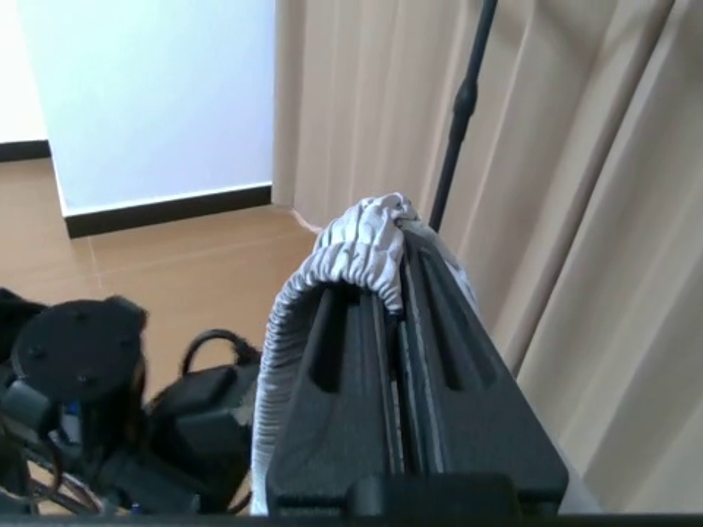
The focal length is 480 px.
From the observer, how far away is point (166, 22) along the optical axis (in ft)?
5.26

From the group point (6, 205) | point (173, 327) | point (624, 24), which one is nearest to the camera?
point (624, 24)

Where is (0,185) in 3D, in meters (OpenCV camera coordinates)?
(-1.513, -0.338, 2.019)

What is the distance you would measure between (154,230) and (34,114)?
3.137 feet

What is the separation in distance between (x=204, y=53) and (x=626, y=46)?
145.2cm

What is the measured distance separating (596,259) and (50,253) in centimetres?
171.5

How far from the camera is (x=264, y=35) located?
5.904ft

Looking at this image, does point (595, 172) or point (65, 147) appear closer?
point (595, 172)

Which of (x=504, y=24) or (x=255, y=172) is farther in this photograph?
(x=255, y=172)

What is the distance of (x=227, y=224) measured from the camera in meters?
1.85

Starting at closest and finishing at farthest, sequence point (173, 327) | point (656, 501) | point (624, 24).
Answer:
point (624, 24) < point (656, 501) < point (173, 327)

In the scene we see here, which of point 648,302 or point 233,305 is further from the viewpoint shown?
point 233,305

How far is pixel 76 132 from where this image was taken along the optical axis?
5.320 feet

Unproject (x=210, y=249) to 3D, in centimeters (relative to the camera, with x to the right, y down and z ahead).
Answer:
(-51.2, -5.0, 171.9)

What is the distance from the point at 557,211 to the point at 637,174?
165mm

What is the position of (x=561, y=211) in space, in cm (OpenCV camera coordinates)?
(39.5, -9.8, 89.1)

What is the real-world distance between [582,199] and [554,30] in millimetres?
296

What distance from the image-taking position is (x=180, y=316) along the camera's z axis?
1452 millimetres

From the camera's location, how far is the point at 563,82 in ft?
2.53

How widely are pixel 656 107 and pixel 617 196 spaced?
0.502ft

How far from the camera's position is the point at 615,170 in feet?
2.56

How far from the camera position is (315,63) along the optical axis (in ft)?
4.33

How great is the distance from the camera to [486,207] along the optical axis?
39.61 inches
